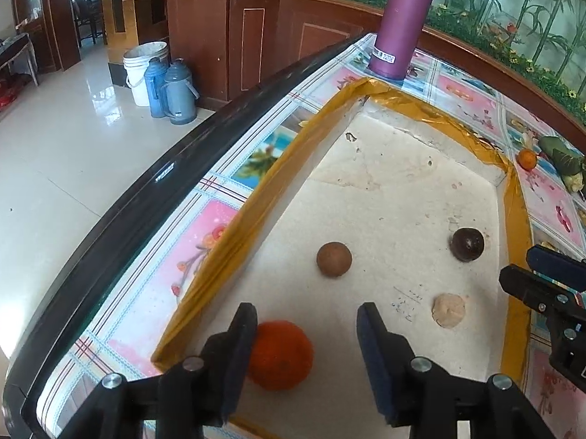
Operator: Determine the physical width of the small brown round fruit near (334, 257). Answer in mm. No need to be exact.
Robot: About 20 mm, judging by the image.
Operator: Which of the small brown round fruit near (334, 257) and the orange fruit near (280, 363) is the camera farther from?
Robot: I'd go with the small brown round fruit.
